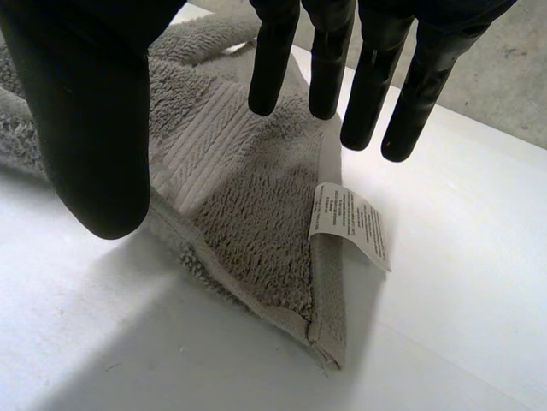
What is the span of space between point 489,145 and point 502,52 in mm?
144

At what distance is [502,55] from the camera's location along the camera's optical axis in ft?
1.669

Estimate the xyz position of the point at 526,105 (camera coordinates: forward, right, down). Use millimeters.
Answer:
(522, 402, -152)

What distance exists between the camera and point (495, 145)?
0.505m

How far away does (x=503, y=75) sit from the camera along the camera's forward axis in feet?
1.701

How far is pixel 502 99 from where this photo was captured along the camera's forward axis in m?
0.532

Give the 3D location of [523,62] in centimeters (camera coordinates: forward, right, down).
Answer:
(50.2, 38.1, -21.0)

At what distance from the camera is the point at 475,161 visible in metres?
0.454

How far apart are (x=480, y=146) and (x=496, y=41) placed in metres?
0.167

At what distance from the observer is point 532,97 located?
51.5cm

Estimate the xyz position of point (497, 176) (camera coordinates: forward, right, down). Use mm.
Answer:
(442, 300, -34)

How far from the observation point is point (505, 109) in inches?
21.10

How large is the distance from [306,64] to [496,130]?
328 mm

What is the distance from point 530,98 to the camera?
0.517 metres

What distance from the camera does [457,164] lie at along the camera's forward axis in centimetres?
43.6
